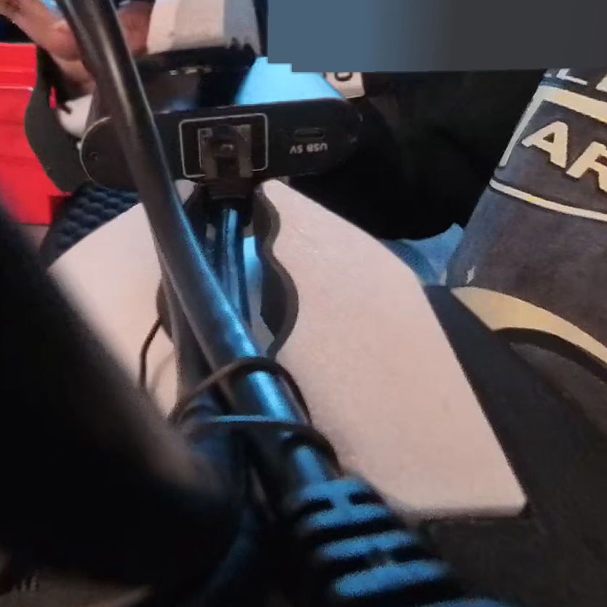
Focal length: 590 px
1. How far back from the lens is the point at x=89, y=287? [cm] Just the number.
9.0
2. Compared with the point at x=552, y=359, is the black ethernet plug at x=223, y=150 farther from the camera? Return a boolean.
False
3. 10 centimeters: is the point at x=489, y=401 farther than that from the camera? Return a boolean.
False
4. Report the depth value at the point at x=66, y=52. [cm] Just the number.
20.1
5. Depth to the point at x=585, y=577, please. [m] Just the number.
0.065
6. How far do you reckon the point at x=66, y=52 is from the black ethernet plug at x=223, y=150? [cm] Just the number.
11.3
